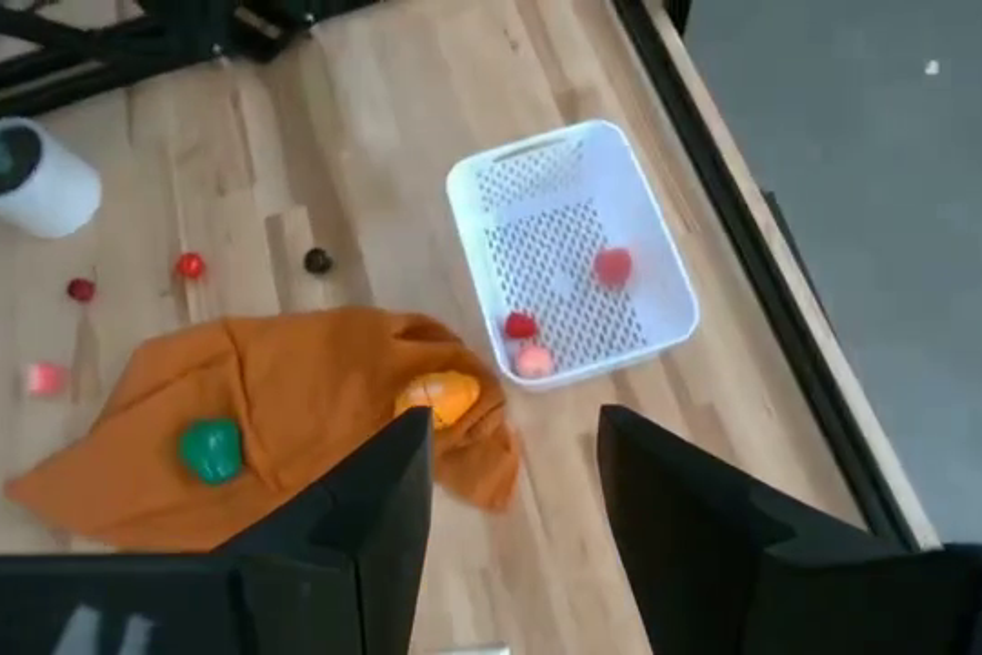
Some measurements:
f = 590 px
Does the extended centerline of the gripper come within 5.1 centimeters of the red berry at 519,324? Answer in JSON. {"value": false}
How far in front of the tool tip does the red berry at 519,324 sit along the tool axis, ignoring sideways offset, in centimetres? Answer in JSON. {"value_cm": 37.6}
